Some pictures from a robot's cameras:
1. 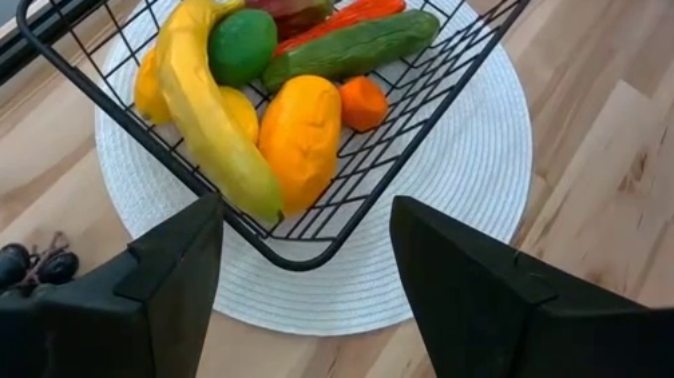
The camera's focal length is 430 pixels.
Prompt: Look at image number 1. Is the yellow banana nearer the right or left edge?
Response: Left

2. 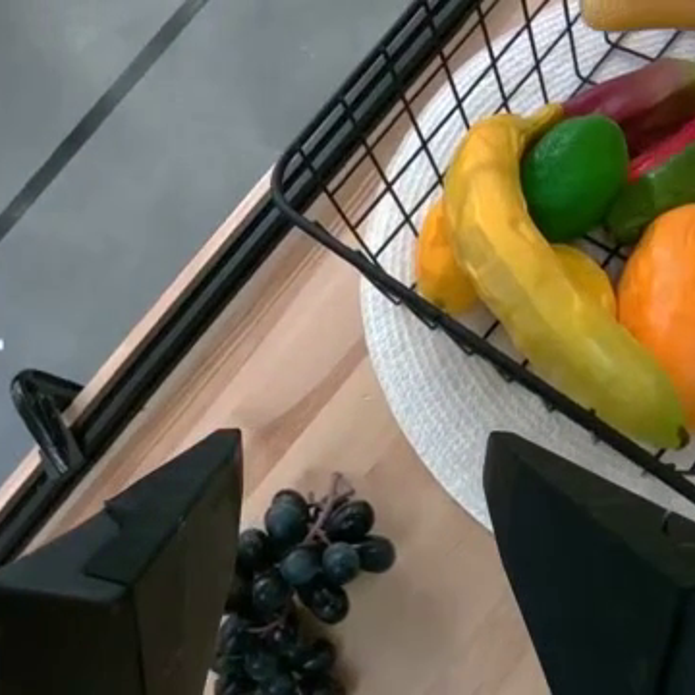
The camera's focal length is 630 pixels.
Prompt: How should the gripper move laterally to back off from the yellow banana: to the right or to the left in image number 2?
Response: Left

